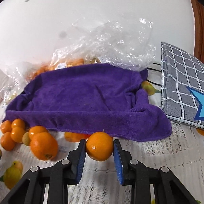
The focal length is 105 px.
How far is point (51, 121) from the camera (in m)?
0.16
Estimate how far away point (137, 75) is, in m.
0.21
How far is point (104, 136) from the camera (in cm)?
10.8
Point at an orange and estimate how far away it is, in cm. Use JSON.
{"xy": [99, 146], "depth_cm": 10.1}
